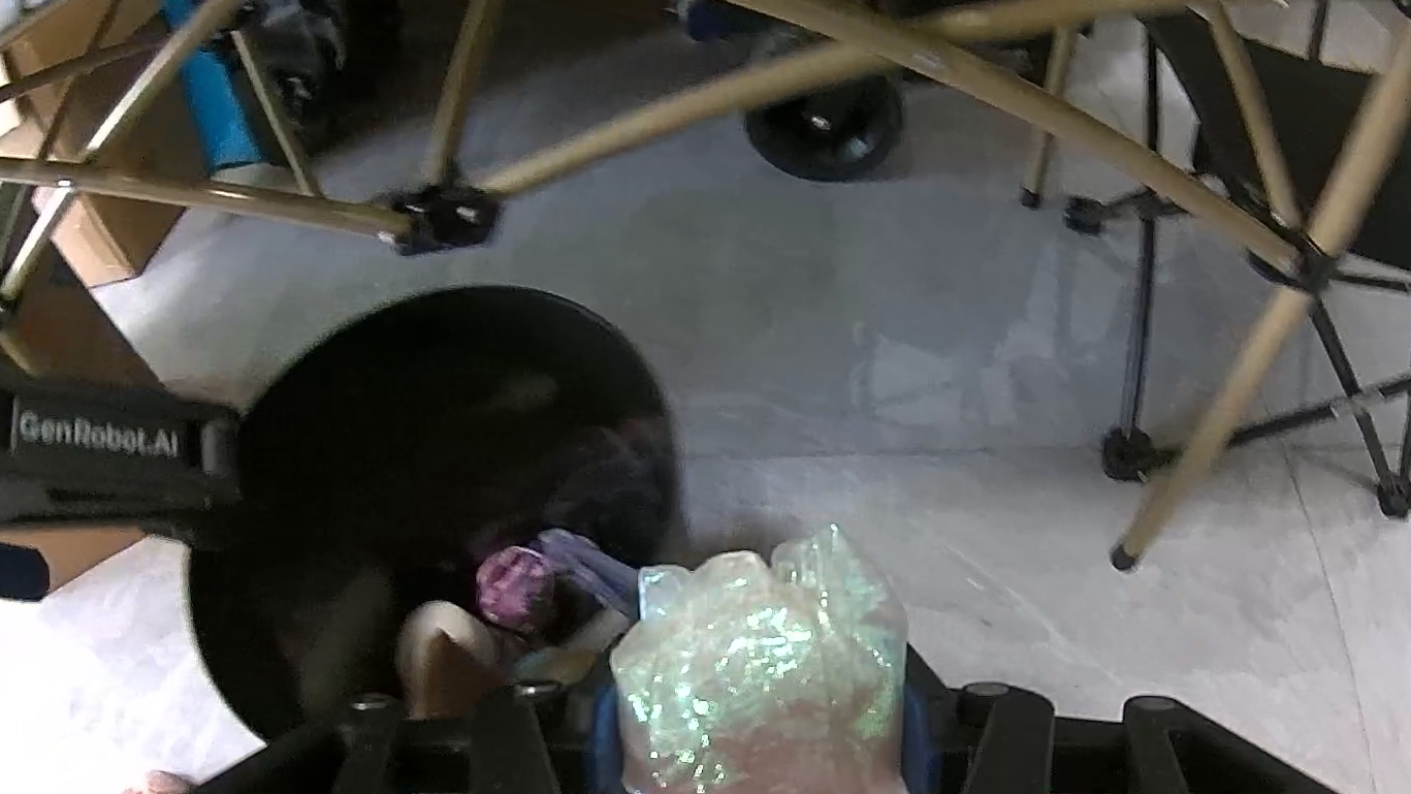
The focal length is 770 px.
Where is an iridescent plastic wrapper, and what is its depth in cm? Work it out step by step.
Pixel: (758, 680)
Endpoints: (623, 695), (902, 691)
Size in the image = sqrt((902 - 623)^2 + (695 - 691)^2) = 279 px
Real size: about 4.2 cm
Distance = focal length * real size / size in the image = 770 * 4.2 / 279 = 11.6 cm
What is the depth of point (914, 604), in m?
0.531
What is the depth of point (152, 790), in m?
0.395
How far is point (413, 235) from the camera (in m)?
0.297
